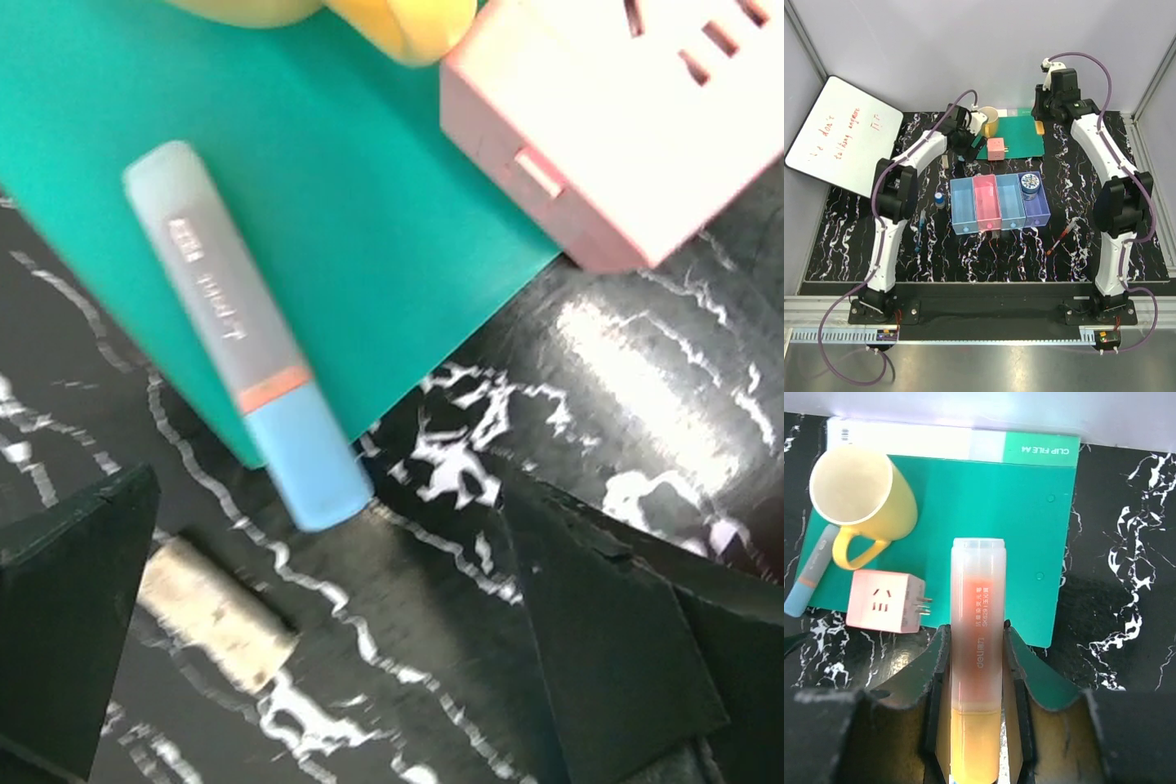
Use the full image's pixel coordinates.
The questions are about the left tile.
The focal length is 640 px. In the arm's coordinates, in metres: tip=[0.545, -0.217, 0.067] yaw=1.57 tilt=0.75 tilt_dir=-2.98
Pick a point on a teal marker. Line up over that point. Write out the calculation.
Teal marker: at (240, 333)
Spot straight below the gripper: (348, 450)
Error right in the picture ≈ -0.030 m
Error up in the picture ≈ 0.033 m
Picture right, in the arm's axes = (cos(yaw), sin(yaw)) = (cos(1.57), sin(1.57)) = (0.001, 1.000)
Picture up, in the arm's axes = (-sin(yaw), cos(yaw)) = (-1.000, 0.001)
Move = error right · picture right + error up · picture up = -0.030 · (0.001, 1.000) + 0.033 · (-1.000, 0.001) = (-0.033, -0.030) m
Goal = tip + move = (0.545, -0.217) + (-0.033, -0.030) = (0.512, -0.247) m
Distance to move = √((-0.033)² + (-0.030)²) = 0.045 m
Lined up to begin with (within 0.02 m)? 0.045 ≥ 0.02, so no
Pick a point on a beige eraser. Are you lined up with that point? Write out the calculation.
Beige eraser: at (213, 612)
Spot straight below the gripper: (348, 450)
Error right in the picture ≈ -0.044 m
Error up in the picture ≈ -0.057 m
Picture right, in the arm's axes = (cos(yaw), sin(yaw)) = (cos(1.57), sin(1.57)) = (0.001, 1.000)
Picture up, in the arm's axes = (-sin(yaw), cos(yaw)) = (-1.000, 0.001)
Move = error right · picture right + error up · picture up = -0.044 · (0.001, 1.000) + (-0.057) · (-1.000, 0.001) = (0.057, -0.044) m
Goal = tip + move = (0.545, -0.217) + (0.057, -0.044) = (0.602, -0.261) m
Distance to move = √(0.057² + (-0.044)²) = 0.072 m
Lined up (within 0.02 m)? 0.072 ≥ 0.02, so no
